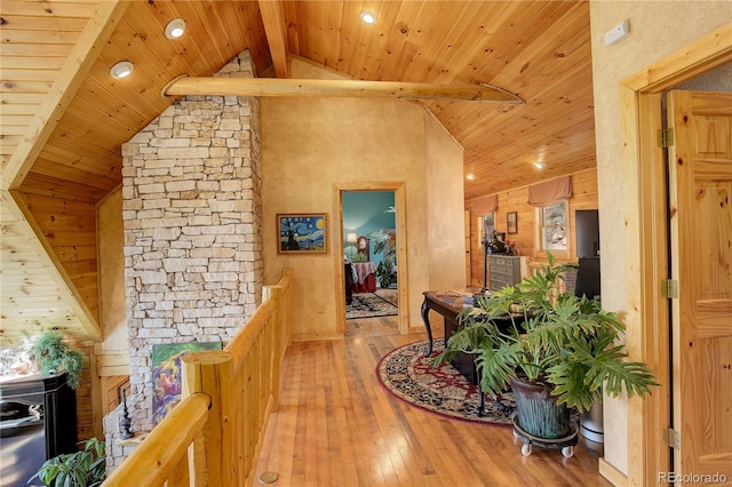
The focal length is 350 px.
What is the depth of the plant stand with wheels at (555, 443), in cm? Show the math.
Opposite edges: (512, 434), (578, 440)
Real size ≈ 38.9 cm
Size in pixels = √((578 − 512)² + (440 − 434)²) = 66 px
Depth = focal length × real size ÷ size in pixels = 350 × 38.9 ÷ 66 = 206.3 cm
